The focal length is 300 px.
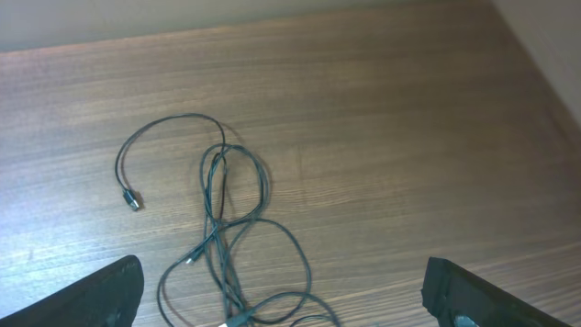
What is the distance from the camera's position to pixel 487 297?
0.069 meters

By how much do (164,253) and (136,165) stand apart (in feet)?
0.465

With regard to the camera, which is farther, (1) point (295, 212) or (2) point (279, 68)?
(2) point (279, 68)

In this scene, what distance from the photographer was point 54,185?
1.404ft

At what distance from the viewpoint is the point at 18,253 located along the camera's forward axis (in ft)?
1.273

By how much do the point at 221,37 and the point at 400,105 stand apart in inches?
13.77

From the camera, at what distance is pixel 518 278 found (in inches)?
15.61

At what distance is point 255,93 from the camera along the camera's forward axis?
0.507m

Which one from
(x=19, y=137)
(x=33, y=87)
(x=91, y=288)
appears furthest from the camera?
(x=33, y=87)

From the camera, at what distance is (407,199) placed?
437mm

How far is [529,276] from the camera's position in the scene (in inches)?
15.65

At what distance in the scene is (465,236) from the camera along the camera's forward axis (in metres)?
0.417

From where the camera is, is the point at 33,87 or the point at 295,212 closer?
the point at 295,212

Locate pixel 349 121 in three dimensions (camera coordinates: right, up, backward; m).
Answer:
(0.097, 0.068, -0.489)

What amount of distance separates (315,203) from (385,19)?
1.342 feet

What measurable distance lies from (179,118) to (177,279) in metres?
0.248

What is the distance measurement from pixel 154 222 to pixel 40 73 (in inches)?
14.07

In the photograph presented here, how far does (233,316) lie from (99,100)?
40.5 cm

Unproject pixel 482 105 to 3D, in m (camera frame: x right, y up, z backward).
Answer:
(0.331, 0.101, -0.512)

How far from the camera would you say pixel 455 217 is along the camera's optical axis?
42.8 centimetres

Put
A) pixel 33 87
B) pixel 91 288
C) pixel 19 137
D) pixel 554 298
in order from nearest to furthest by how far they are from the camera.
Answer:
1. pixel 91 288
2. pixel 554 298
3. pixel 19 137
4. pixel 33 87

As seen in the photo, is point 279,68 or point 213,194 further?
point 279,68

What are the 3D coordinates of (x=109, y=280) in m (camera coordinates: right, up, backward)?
(-0.047, -0.031, -0.077)
